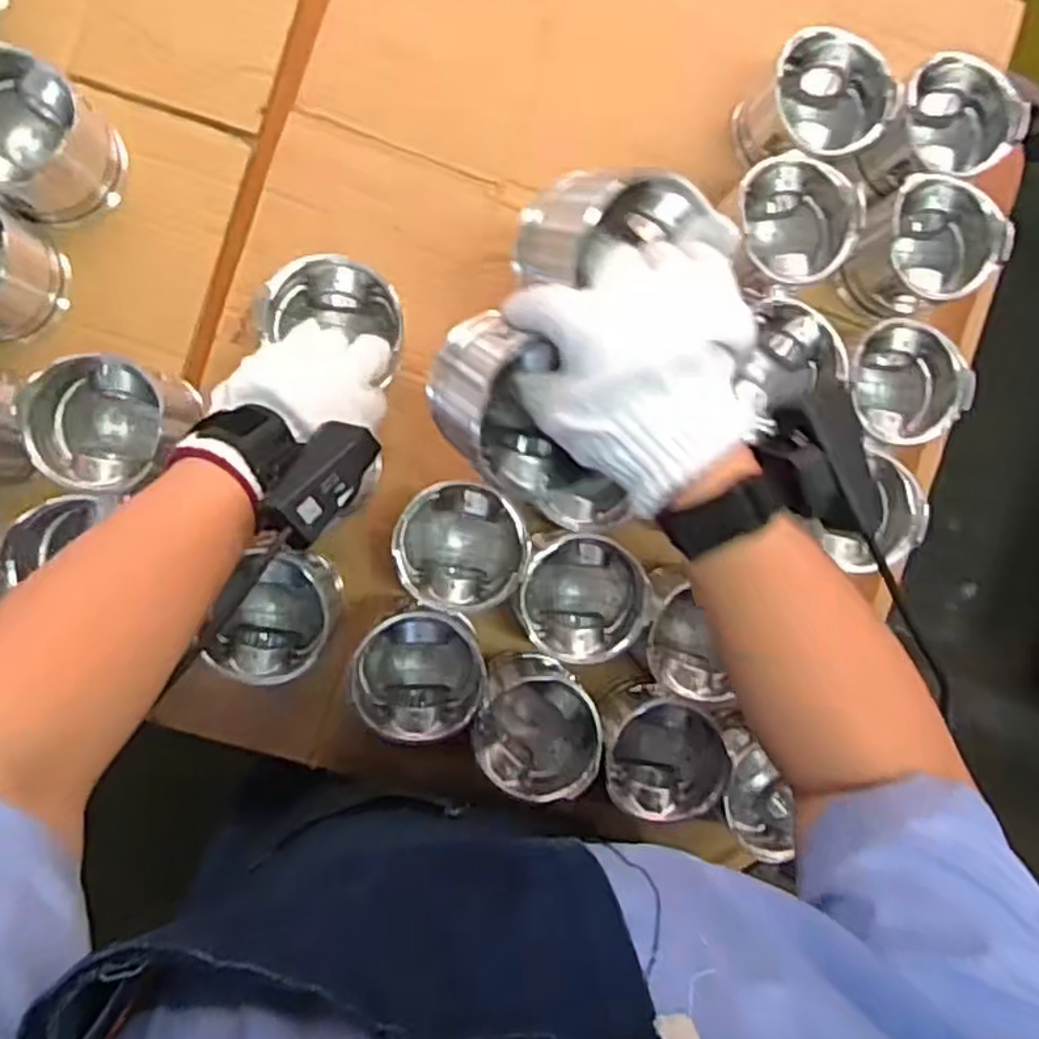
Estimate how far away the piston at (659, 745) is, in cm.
58.9
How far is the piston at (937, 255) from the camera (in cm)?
60.5
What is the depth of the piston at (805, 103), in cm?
59.6
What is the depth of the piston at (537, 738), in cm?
57.8
